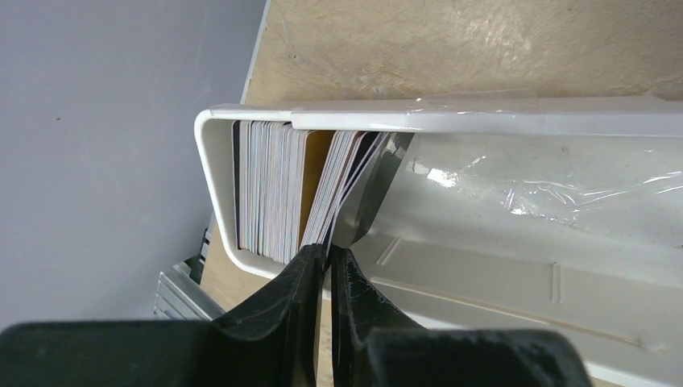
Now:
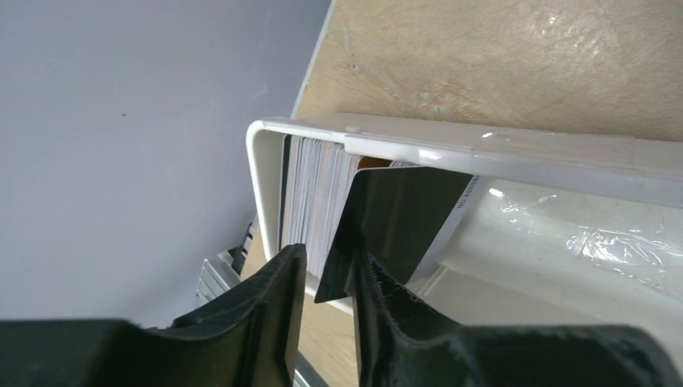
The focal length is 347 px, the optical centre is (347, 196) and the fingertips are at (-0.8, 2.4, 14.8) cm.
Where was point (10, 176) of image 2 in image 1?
out of view
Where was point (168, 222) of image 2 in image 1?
[117, 234]
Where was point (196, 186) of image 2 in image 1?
[145, 193]
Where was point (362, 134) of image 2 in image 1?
[308, 110]
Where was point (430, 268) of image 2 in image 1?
[382, 237]
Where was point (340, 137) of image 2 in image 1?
[287, 115]
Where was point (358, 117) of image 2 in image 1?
[302, 102]
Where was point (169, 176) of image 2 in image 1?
[114, 184]
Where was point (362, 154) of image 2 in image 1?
[309, 128]
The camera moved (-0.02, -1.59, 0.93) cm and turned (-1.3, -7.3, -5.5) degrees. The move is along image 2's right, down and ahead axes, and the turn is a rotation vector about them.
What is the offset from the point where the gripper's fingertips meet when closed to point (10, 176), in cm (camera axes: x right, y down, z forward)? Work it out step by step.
Same point in image 1: out of view, so can't triangulate
Depth by eye: about 18.3 cm
Right of the camera: about -18.0 cm
Down from the camera: about -1.0 cm
From the fingertips = (right, down, depth) - fingertips = (-18.0, -1.0, 18.3) - (-0.8, 2.4, 14.8) = (-17.2, -3.4, 3.5) cm
Between the fingers? no
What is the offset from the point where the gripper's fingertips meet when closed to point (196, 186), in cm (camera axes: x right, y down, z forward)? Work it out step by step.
Same point in image 1: (145, 193)
Lens distortion: small
Corrected for the turn = (145, 193) rotated by (1.3, 7.3, 5.5) degrees = (202, 169)
Shift in y = 169 - 186 = -17 px
Pixels from centre = 169 - 196 = -27 px
Depth = (focal length * move down - pixels from centre * move ahead) / shift = (347 * (-1.59) - (-27) * 0.93) / (-17) = (-551.73 - (-25.11)) / (-17) = -526.62 / (-17) = 31.0 cm
Right of the camera = (x - centre x) * depth / focal length = (196 - 347) * 31.0 / 347 = -13.5 cm
Down from the camera = (y - centre y) * depth / focal length = (186 - 196) * 31.0 / 347 = -0.9 cm
From the fingertips = (right, down, depth) - fingertips = (-13.5, -0.9, 31.0) - (-0.8, 2.4, 14.8) = (-12.7, -3.3, 16.2) cm
Between the fingers? no
